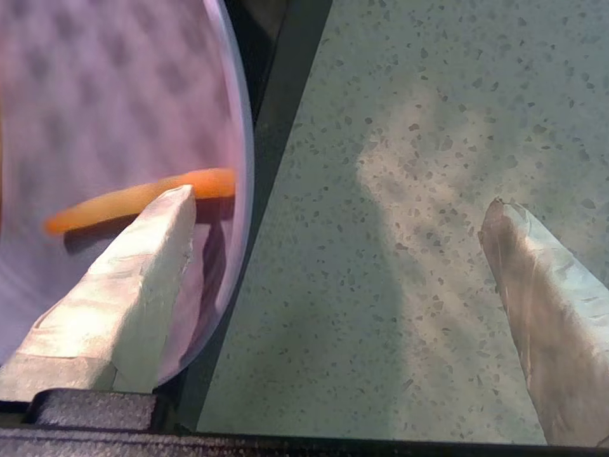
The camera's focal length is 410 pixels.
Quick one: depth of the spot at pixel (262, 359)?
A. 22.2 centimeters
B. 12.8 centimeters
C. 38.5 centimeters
A
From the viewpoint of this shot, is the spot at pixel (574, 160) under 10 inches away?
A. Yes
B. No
A
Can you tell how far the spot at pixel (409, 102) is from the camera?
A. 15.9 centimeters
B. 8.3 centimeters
A
